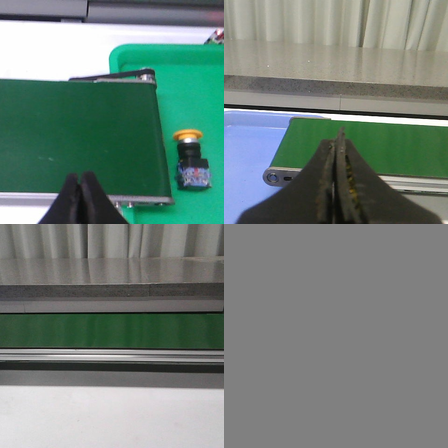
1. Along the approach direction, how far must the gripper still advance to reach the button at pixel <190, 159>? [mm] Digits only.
197
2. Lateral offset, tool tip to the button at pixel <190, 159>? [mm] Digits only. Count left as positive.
-134
